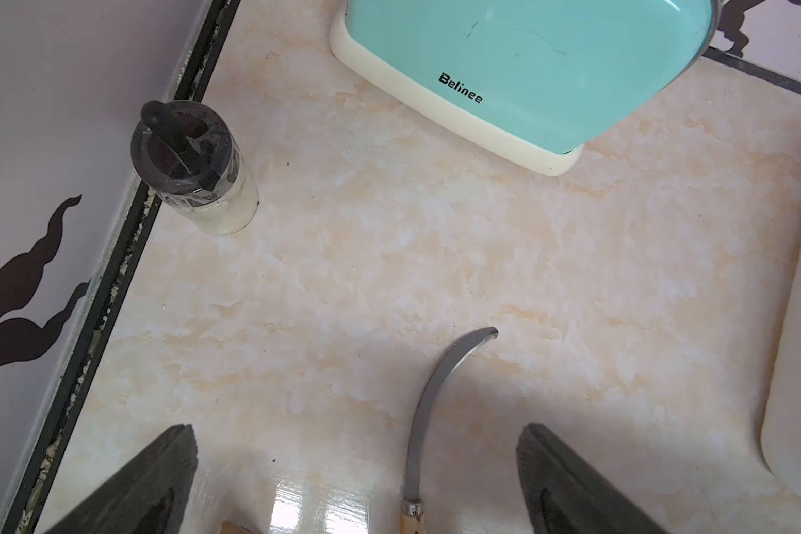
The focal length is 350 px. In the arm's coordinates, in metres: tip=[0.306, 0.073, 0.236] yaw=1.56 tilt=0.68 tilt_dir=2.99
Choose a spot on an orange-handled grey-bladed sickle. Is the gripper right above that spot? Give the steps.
Orange-handled grey-bladed sickle: at (412, 514)
Where the gripper would land: (326, 363)
Offset right in the picture ~ 0.071 m
Offset up in the picture ~ -0.111 m
Picture right, in the arm's axes = (cos(yaw), sin(yaw)) = (cos(1.56), sin(1.56)) = (0.011, 1.000)
Picture up, in the arm's axes = (-sin(yaw), cos(yaw)) = (-1.000, 0.011)
Move = offset right * picture right + offset up * picture up = 0.071 * (0.011, 1.000) + (-0.111) * (-1.000, 0.011) = (0.112, 0.070) m
Target = tip + move = (0.306, 0.073) + (0.112, 0.070) = (0.418, 0.143) m
Distance to move = sqrt(0.112**2 + 0.070**2) = 0.132 m
Lined up (within 0.02 m)? 0.132 >= 0.02, so no
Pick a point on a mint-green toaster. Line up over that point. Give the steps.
Mint-green toaster: at (525, 47)
Where the gripper would land: (326, 363)
Offset right in the picture ~ 0.139 m
Offset up in the picture ~ 0.215 m
Picture right, in the arm's axes = (cos(yaw), sin(yaw)) = (cos(1.56), sin(1.56)) = (0.011, 1.000)
Picture up, in the arm's axes = (-sin(yaw), cos(yaw)) = (-1.000, 0.011)
Move = offset right * picture right + offset up * picture up = 0.139 * (0.011, 1.000) + 0.215 * (-1.000, 0.011) = (-0.213, 0.141) m
Target = tip + move = (0.306, 0.073) + (-0.213, 0.141) = (0.093, 0.214) m
Distance to move = sqrt((-0.213)**2 + 0.141**2) = 0.255 m
Already lined up (within 0.02 m)? 0.255 >= 0.02, so no
